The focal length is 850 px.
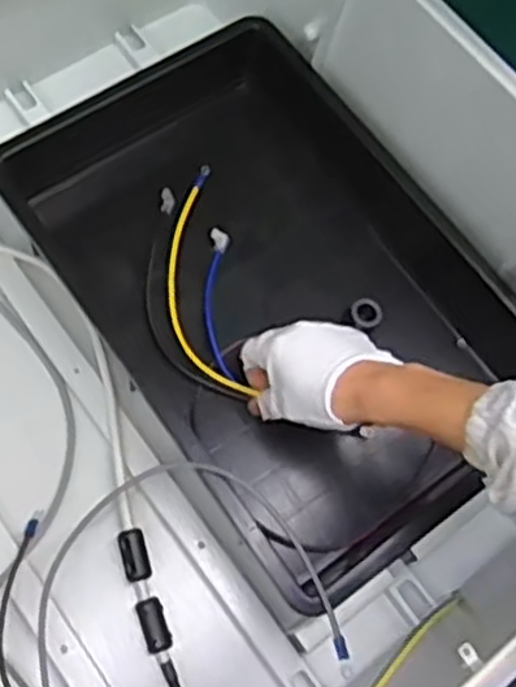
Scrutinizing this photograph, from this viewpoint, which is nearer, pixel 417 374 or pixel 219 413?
pixel 417 374

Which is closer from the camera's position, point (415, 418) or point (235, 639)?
point (415, 418)

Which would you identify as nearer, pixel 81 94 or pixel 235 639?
pixel 235 639

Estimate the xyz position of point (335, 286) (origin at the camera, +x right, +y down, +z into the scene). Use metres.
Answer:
(0.068, -0.051, 0.759)

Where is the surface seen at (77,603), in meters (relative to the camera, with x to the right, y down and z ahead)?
(-0.136, 0.195, 0.641)

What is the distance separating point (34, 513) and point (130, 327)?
0.549 feet

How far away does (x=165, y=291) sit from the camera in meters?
0.713

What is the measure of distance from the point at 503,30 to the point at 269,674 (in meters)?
1.056

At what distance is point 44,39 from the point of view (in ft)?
2.597

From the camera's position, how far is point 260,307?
0.731 metres

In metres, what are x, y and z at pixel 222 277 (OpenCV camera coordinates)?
(-0.031, -0.057, 0.733)

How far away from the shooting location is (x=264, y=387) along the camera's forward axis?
2.200 ft

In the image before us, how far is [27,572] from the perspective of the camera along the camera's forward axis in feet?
2.112

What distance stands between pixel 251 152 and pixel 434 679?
46.0 cm

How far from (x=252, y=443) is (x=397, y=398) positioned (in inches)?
6.18

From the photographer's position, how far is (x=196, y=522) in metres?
0.675

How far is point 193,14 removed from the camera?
2.779 feet

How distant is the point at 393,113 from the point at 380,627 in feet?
1.372

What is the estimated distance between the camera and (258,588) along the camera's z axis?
66.4 centimetres

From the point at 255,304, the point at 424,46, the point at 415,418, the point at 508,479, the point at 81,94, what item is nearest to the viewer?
the point at 508,479

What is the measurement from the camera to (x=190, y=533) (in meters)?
0.672

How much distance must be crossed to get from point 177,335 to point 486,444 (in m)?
0.283

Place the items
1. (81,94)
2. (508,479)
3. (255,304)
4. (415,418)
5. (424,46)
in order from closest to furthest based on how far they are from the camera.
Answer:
(508,479) → (415,418) → (424,46) → (255,304) → (81,94)
